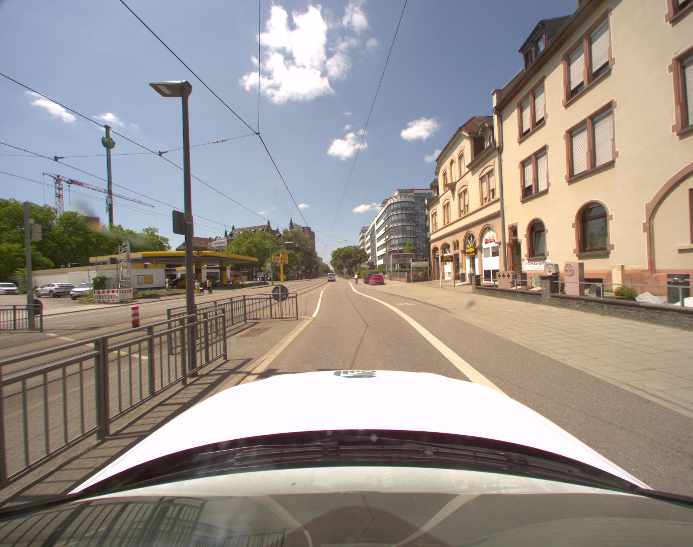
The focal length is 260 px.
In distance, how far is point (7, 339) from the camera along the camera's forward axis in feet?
25.3

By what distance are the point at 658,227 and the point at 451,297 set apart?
24.2ft

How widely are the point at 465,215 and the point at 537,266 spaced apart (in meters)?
9.31

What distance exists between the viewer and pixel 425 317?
8519 millimetres

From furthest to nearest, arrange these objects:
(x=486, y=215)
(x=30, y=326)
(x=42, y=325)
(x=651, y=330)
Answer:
(x=486, y=215)
(x=42, y=325)
(x=30, y=326)
(x=651, y=330)

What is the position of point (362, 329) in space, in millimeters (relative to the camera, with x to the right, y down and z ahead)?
(301, 1525, 6962)

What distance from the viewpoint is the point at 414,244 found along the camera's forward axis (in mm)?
67806

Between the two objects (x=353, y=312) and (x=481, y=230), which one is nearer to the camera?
(x=353, y=312)

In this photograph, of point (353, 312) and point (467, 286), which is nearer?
point (353, 312)

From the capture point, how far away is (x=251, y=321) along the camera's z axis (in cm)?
871

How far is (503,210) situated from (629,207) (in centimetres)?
754

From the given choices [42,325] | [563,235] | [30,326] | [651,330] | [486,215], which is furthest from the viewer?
[486,215]

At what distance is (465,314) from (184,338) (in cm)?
825

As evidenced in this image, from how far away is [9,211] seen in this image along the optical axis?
50970 mm

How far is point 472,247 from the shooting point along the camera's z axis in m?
21.0

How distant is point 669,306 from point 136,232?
311 feet

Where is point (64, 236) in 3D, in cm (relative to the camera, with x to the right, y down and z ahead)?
(-6162, -748, 5567)

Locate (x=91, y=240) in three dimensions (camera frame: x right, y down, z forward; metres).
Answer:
(-58.43, -6.89, 58.19)

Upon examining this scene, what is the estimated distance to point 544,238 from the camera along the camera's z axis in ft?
45.3

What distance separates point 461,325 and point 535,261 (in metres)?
9.61

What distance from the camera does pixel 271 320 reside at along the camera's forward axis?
8.88 m

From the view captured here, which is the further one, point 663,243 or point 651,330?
point 663,243

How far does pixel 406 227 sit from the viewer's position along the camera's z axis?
220 feet
